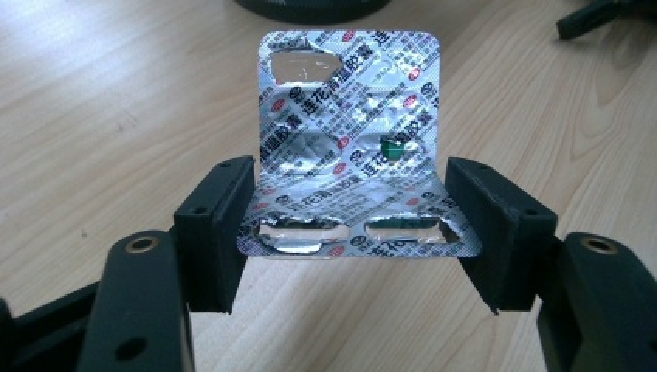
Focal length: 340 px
Question: distance from camera to the point at 581,96, in inches?
Answer: That's 11.0 in.

Question: How far is the foil blister pack seen at 350,146 from where the picture was taken, in inches?
Answer: Its depth is about 4.9 in.

Question: If I'm looking through this camera, how far away is the point at 306,298, in inches?
Answer: About 7.3 in from the camera.

Question: Can you tell me which is farther away, the point at 605,64 or the point at 28,118?
Answer: It would be the point at 605,64.

Question: distance the point at 306,298 and the foil blister pack seen at 350,146
[inches]
Answer: Looks like 4.0 in.

Question: Could you estimate how far the point at 451,104 is from the camera, in inches?
Answer: Estimated at 10.5 in.

Question: Of the point at 245,34 and the point at 61,234, is the latter farther from the camera?
Answer: No

Question: If I drew a straight line from the point at 581,96 to the point at 61,234, how long would it be, in inches?
Answer: That's roughly 15.5 in.

